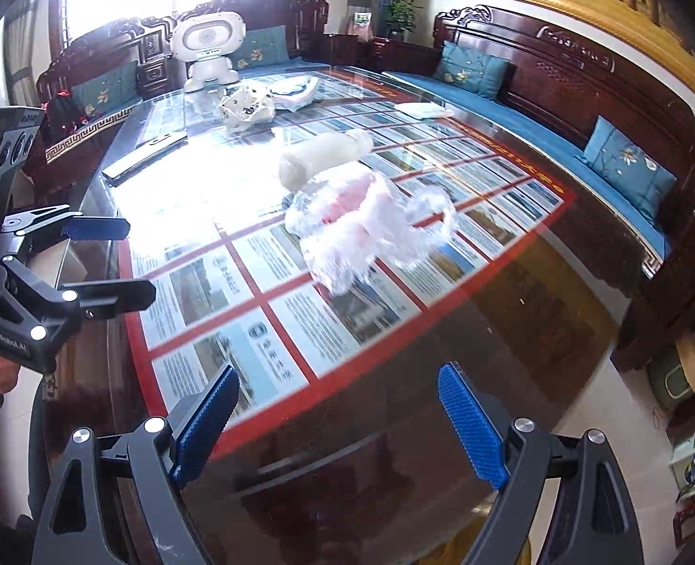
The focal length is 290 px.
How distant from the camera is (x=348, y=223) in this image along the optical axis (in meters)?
0.191

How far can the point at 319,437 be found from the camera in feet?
0.514

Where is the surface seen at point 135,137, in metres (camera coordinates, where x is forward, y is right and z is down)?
(0.469, -0.490, -0.347)

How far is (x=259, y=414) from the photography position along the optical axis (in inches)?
6.36

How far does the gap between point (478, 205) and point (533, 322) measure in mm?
174

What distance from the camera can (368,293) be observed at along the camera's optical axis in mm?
230

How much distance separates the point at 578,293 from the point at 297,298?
1.021 ft

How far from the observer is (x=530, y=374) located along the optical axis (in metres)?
0.191

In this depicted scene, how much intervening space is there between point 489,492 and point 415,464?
2.36 inches

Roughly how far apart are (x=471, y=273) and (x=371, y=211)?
0.126 meters

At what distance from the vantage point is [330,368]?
18.7 cm

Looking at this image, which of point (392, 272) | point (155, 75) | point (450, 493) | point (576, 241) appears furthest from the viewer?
point (155, 75)

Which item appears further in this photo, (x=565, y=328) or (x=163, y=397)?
(x=565, y=328)

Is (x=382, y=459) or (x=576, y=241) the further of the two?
(x=576, y=241)

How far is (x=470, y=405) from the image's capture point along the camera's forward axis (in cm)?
8.3

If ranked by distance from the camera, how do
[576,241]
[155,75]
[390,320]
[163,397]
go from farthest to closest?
[155,75] > [576,241] > [390,320] > [163,397]

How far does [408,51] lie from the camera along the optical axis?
1.360m

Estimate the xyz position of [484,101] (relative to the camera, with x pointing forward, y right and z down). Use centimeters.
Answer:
(123.3, 77.5, -101.5)

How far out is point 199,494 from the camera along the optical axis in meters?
0.122

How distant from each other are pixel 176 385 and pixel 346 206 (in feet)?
0.604

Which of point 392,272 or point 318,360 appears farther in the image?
point 392,272

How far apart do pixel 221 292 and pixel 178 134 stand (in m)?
0.405

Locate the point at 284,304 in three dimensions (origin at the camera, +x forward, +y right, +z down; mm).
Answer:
(217, -48, 17)
